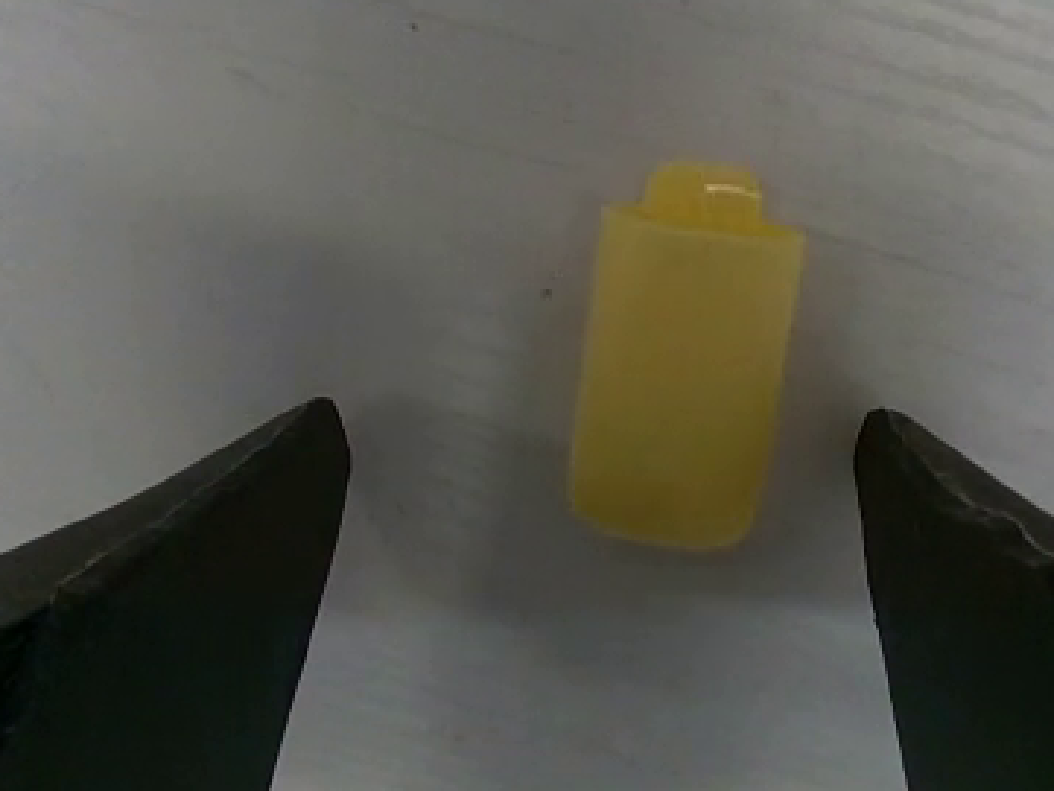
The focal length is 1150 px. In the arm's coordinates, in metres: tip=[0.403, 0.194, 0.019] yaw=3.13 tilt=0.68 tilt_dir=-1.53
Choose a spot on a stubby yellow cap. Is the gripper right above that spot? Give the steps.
Stubby yellow cap: at (693, 275)
Spot straight below the gripper: (598, 434)
Gap right in the image ~ 0.012 m
Gap up in the image ~ 0.024 m
Image right, in the arm's axes = (cos(yaw), sin(yaw)) = (cos(3.13), sin(3.13)) = (-1.000, 0.012)
Image up, in the arm's axes = (-sin(yaw), cos(yaw)) = (-0.012, -1.000)
Move = gap right * image right + gap up * image up = 0.012 * (-1.000, 0.012) + 0.024 * (-0.012, -1.000) = (-0.012, -0.024) m
Goal = tip + move = (0.403, 0.194) + (-0.012, -0.024) = (0.391, 0.170) m
Length of the move = sqrt((-0.012)**2 + (-0.024)**2) = 0.027 m
Lined up (within 0.02 m)? 0.027 >= 0.02, so no
